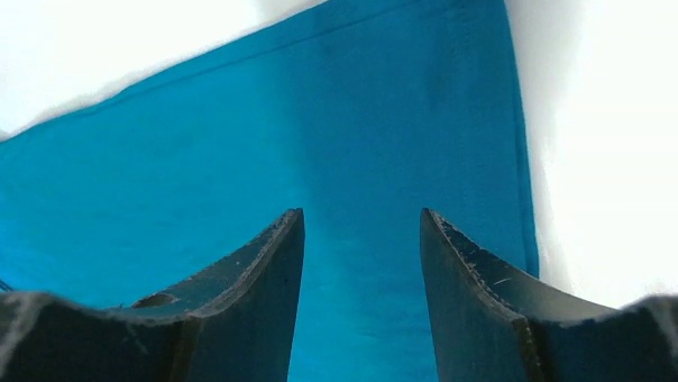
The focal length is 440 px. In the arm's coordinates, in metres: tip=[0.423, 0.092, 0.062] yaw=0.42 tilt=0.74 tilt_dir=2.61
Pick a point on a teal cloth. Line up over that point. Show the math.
Teal cloth: at (365, 110)
Spot straight below the gripper: (404, 173)
Error right in the image ≈ -0.018 m
Error up in the image ≈ 0.026 m
Image right, in the arm's axes = (cos(yaw), sin(yaw)) = (cos(0.42), sin(0.42)) = (0.913, 0.408)
Image up, in the arm's axes = (-sin(yaw), cos(yaw)) = (-0.408, 0.913)
Move = error right × image right + error up × image up = -0.018 × (0.913, 0.408) + 0.026 × (-0.408, 0.913) = (-0.027, 0.016) m
Goal = tip + move = (0.423, 0.092) + (-0.027, 0.016) = (0.396, 0.108) m
Distance to move = √((-0.027)² + 0.016²) = 0.031 m
Lined up to begin with (within 0.02 m)? 0.031 ≥ 0.02, so no
